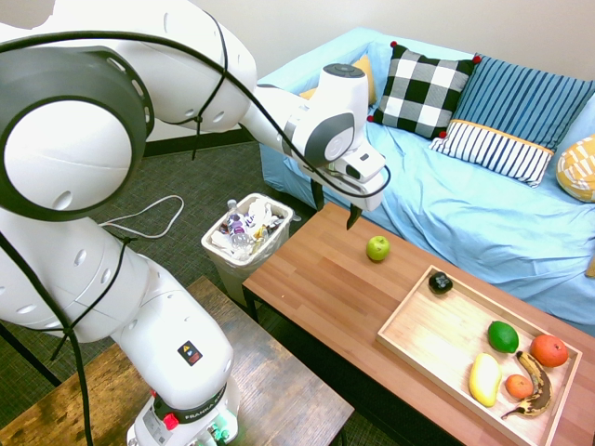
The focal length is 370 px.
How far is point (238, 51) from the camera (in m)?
0.362
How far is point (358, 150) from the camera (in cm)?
67.9
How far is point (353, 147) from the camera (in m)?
0.667
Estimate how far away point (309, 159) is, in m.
0.586
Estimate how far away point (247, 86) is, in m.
0.376
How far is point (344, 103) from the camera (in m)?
0.583
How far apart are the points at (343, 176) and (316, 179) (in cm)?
9.5
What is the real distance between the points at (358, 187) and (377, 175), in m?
0.045
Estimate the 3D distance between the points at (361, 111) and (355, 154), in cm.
8.2
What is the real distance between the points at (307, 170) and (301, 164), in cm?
1.8
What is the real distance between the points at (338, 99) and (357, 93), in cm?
3.9
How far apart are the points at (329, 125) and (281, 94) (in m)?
0.110
